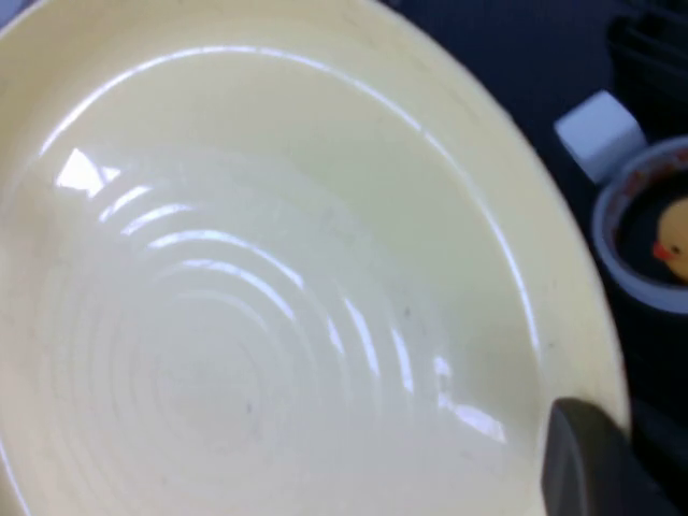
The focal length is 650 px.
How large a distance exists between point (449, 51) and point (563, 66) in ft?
0.314

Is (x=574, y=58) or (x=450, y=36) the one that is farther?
(x=450, y=36)

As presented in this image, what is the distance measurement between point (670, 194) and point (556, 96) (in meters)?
0.110

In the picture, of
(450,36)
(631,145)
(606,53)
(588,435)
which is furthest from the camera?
(450,36)

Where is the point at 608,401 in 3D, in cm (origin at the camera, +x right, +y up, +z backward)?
(4.5, -2.2, -11.1)

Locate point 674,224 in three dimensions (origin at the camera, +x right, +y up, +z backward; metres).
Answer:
(0.161, 0.023, -0.319)

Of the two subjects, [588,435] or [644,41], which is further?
[644,41]

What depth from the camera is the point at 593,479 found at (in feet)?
0.291

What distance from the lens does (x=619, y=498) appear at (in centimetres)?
8.4

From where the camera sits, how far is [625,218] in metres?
0.365

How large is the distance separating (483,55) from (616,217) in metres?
0.180

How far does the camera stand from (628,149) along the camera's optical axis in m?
0.369

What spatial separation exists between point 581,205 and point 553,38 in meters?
0.141

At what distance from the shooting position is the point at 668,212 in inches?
12.68

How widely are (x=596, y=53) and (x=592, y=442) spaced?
39.5 centimetres

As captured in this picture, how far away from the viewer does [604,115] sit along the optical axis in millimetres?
375

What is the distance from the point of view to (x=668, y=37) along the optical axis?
379 mm

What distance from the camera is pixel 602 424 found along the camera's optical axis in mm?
103

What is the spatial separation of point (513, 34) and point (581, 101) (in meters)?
0.089

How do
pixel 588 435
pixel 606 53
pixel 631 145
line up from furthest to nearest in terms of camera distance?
pixel 606 53 > pixel 631 145 > pixel 588 435

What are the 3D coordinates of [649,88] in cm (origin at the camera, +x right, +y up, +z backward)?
(17.4, 10.4, -37.3)

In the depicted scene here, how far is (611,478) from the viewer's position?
0.290 ft

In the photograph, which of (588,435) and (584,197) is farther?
(584,197)
